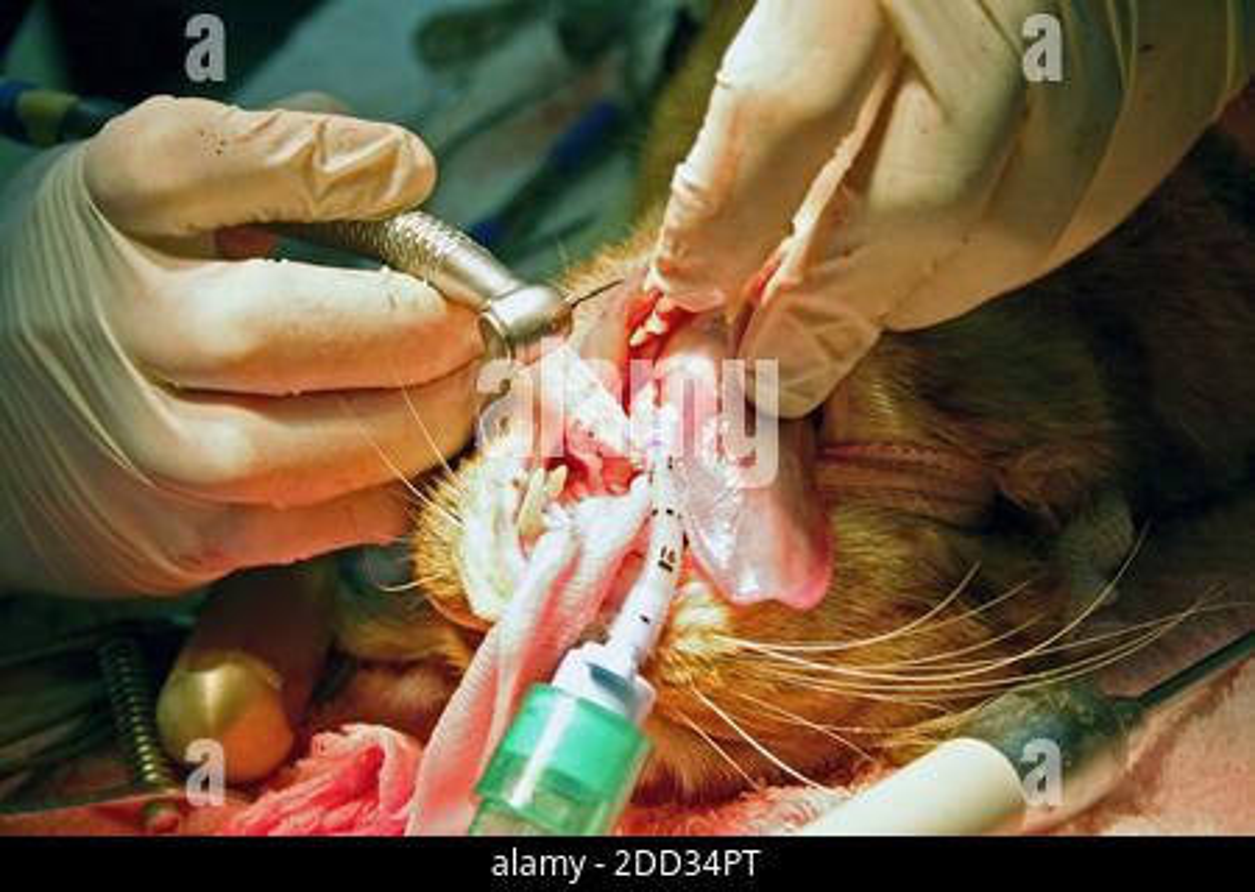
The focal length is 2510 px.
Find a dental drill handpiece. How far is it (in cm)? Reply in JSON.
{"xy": [455, 277], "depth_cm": 49.5}
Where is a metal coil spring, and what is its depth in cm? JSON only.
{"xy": [135, 712], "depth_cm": 53.6}
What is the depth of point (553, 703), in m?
0.429
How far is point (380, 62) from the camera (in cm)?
61.9
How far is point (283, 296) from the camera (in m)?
0.499
